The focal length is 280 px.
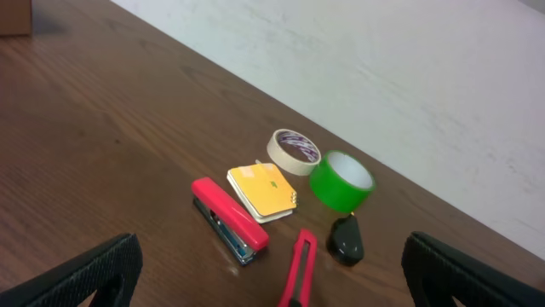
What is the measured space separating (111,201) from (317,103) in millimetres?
454

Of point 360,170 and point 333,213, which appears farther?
point 360,170

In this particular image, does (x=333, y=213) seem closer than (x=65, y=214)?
No

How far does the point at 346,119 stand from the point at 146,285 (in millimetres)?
495

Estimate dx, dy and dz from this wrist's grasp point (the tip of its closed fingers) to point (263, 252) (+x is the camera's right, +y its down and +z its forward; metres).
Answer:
(-0.007, 0.073, 0.203)

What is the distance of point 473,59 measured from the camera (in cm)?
47.9

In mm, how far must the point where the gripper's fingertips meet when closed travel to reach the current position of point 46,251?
213

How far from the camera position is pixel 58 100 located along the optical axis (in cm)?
33.8

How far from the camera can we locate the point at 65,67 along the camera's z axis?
39.2cm

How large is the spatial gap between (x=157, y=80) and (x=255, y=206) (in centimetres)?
29.8

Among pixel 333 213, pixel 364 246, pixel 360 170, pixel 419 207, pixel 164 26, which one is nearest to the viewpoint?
pixel 364 246

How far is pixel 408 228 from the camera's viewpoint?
459 mm

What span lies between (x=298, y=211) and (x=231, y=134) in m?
0.164

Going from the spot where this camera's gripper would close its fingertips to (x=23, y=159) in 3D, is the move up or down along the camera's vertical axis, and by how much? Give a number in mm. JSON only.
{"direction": "up", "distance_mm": 29}

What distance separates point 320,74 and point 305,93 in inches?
2.06

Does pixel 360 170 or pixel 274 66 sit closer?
pixel 360 170

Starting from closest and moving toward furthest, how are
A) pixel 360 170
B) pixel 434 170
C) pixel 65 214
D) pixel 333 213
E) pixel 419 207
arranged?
pixel 65 214 → pixel 333 213 → pixel 360 170 → pixel 419 207 → pixel 434 170

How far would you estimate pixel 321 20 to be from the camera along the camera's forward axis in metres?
0.531

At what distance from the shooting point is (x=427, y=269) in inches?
3.07

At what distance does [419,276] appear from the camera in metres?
0.083

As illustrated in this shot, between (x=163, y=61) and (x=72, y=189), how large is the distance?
34.9cm

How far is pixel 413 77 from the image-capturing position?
52.2 cm

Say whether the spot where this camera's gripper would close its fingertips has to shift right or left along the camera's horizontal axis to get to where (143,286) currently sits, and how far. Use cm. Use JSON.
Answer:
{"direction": "left", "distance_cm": 10.2}

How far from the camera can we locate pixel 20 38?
1.311 ft

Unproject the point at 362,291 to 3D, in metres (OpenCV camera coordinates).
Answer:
(0.106, 0.159, 0.315)

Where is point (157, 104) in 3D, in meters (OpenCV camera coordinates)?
(-0.171, -0.073, 0.421)

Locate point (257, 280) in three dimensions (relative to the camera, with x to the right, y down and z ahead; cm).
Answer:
(-1.2, 12.5, 27.0)
